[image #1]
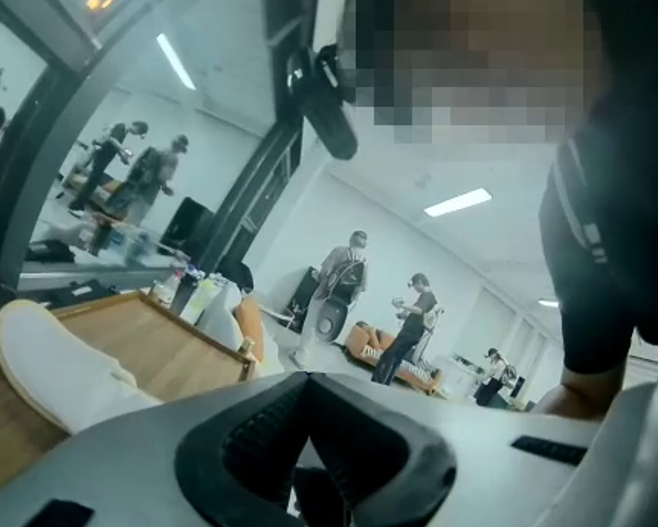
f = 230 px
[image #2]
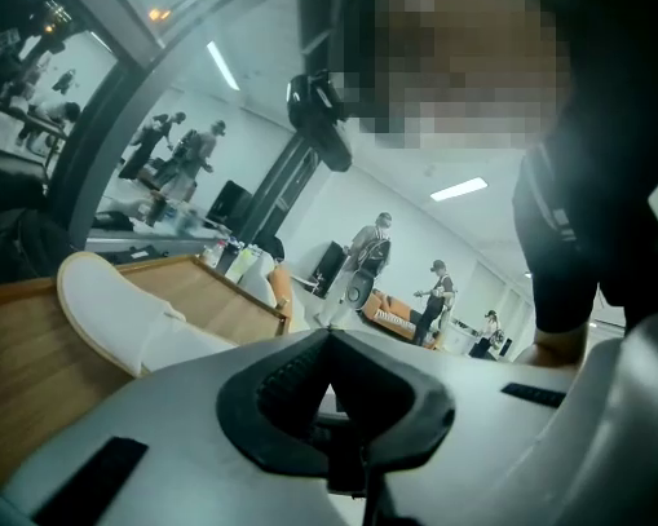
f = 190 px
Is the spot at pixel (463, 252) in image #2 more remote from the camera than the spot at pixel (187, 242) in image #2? Yep
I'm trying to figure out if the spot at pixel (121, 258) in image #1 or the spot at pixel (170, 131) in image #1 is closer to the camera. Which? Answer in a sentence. The spot at pixel (121, 258) in image #1 is closer.
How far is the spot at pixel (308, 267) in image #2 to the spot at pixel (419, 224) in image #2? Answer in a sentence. They're about 2.68 metres apart.
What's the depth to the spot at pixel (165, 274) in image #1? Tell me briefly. Approximately 1.25 metres.
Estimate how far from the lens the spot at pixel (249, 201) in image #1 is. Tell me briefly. Looks like 1.99 metres.
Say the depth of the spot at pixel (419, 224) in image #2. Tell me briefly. 4.16 metres, roughly.
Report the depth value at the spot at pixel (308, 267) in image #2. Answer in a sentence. The camera is 4.02 metres from the spot at pixel (308, 267) in image #2.
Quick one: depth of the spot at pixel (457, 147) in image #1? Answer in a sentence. It's roughly 2.27 metres from the lens.
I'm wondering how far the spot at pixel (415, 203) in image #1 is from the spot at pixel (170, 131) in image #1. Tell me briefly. Somewhere around 5.19 metres.
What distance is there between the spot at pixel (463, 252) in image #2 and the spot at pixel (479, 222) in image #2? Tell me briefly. Around 1.15 metres.
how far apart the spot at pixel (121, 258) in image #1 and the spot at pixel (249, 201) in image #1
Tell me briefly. 1.19 metres or so.
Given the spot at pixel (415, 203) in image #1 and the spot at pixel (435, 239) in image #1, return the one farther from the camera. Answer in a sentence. The spot at pixel (435, 239) in image #1 is the farther one.
